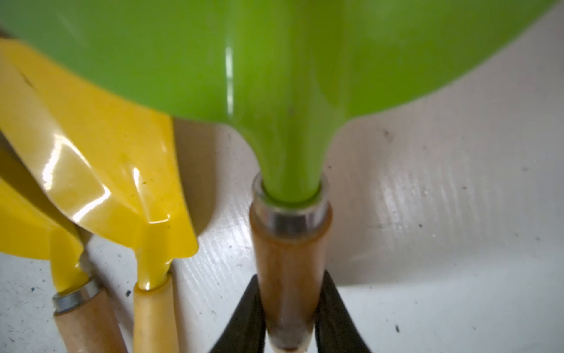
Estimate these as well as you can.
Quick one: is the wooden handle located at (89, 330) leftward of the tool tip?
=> yes
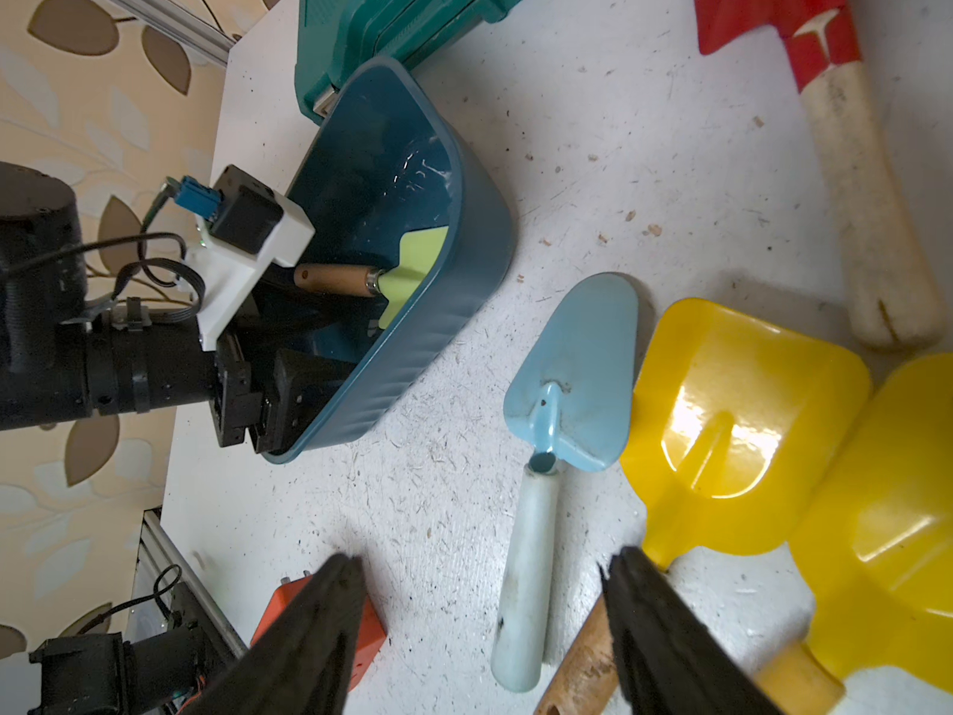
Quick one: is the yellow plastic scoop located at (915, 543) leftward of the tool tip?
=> no
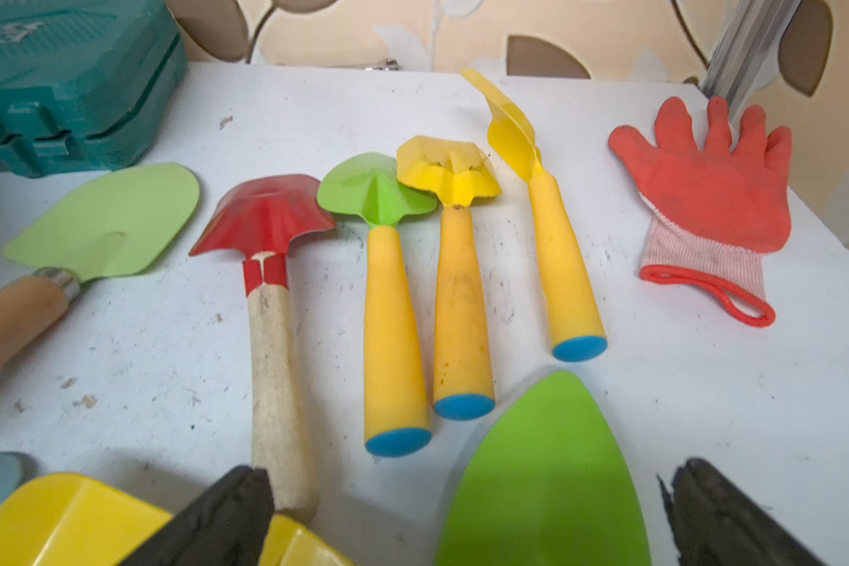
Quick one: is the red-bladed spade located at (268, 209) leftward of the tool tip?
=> yes
